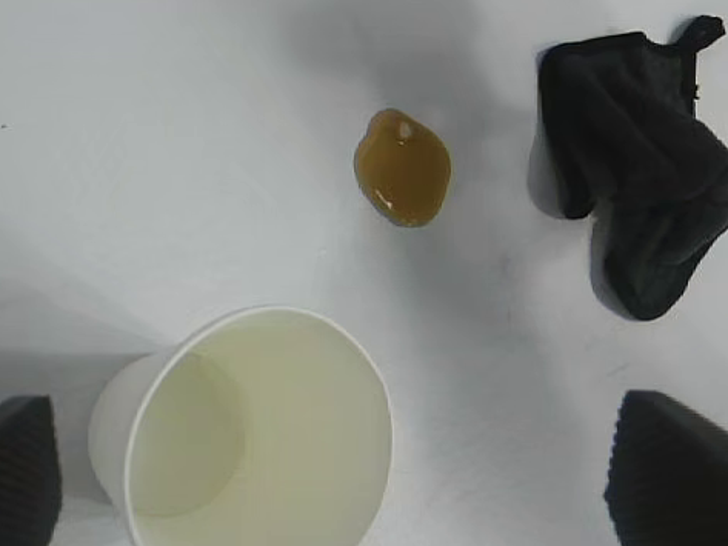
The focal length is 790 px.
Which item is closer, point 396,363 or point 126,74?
point 126,74

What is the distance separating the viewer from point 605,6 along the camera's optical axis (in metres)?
0.387

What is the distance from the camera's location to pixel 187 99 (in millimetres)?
266

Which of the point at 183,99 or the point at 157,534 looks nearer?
the point at 157,534

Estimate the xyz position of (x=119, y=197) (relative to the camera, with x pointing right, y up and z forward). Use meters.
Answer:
(-0.077, 0.024, 0.249)

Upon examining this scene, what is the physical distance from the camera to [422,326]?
0.308 metres

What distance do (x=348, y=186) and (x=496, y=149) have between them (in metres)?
0.078

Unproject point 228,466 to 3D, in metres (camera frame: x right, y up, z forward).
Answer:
(-0.044, -0.063, 0.257)

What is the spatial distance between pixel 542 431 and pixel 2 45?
247 millimetres

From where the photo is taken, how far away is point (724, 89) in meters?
0.427

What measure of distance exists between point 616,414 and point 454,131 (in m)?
0.145

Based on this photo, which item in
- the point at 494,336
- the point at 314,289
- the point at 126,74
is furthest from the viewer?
the point at 494,336

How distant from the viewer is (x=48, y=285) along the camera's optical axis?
0.234 meters

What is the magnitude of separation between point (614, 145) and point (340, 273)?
133 millimetres

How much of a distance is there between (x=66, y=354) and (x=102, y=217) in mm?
43

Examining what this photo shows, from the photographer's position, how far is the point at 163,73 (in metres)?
0.262

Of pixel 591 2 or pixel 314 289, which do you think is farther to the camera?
pixel 591 2

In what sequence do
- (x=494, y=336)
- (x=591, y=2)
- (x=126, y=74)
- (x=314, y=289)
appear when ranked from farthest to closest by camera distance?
(x=591, y=2)
(x=494, y=336)
(x=314, y=289)
(x=126, y=74)

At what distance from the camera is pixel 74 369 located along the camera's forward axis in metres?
0.236

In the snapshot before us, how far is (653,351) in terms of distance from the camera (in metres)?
0.377

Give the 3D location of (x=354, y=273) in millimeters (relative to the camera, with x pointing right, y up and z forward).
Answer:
(-3, 0, 294)

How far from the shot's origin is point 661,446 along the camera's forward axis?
0.109 m

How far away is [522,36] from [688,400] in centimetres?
18.9
